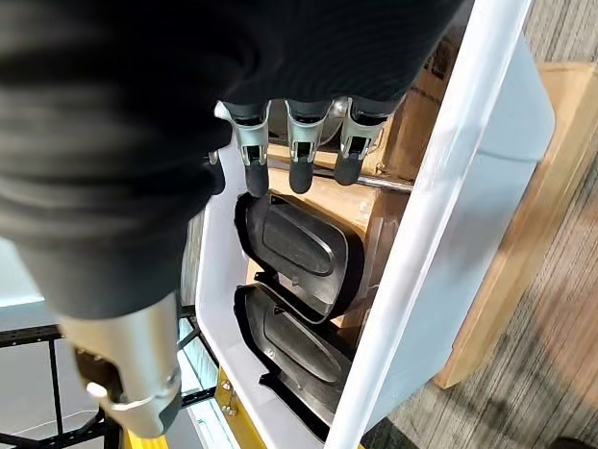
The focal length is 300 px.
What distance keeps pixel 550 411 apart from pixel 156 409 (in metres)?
0.67

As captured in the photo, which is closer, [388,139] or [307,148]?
[307,148]

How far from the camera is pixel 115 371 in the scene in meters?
0.06

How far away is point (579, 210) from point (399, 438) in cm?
57.3

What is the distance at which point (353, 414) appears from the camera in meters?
0.27

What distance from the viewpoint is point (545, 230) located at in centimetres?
47.8

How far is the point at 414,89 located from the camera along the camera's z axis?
0.30 meters

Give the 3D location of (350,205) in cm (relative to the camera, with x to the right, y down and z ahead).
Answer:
(6.1, -2.3, 36.6)

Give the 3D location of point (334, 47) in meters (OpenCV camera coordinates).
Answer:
(0.007, -0.037, 0.067)

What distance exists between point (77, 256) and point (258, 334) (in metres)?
0.47

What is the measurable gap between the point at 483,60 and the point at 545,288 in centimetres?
47.2

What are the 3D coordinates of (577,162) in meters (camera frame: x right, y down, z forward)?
(0.394, -0.086, 0.453)

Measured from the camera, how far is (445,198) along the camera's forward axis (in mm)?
213

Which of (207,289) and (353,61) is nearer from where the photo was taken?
(353,61)

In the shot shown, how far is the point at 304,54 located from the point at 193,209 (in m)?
0.04

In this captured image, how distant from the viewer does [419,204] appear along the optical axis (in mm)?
218

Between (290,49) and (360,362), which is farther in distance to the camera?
(360,362)

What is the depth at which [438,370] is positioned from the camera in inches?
18.63

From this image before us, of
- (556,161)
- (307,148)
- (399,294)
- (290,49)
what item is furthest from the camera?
(556,161)

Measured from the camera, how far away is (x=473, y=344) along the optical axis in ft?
1.57

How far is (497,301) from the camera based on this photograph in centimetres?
46.9

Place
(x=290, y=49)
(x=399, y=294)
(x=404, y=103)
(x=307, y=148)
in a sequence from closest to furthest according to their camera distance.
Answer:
(x=290, y=49) < (x=307, y=148) < (x=399, y=294) < (x=404, y=103)

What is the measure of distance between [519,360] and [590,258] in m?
0.20
